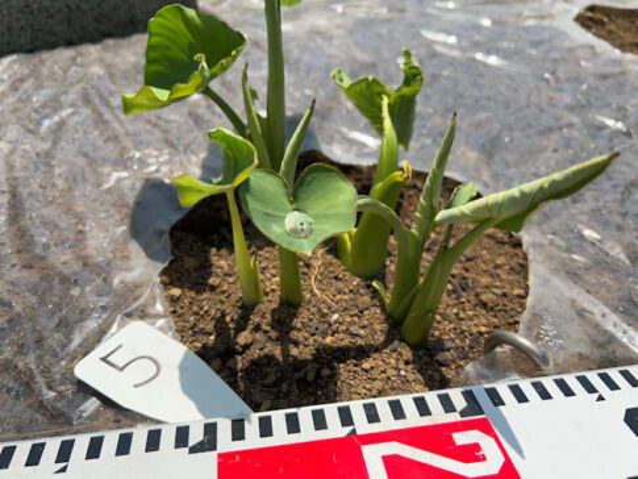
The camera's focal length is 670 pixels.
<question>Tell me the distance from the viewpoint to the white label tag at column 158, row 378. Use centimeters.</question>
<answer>About 57 cm.</answer>
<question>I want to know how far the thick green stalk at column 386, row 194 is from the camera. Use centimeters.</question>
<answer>About 61 cm.</answer>
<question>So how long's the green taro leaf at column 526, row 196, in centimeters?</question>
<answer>About 13 cm.</answer>
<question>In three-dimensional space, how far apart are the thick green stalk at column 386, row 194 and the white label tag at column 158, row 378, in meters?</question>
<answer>About 0.26 m.</answer>
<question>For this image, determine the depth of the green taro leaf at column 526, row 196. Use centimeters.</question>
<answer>About 46 cm.</answer>
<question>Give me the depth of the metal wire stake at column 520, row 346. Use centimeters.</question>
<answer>About 55 cm.</answer>
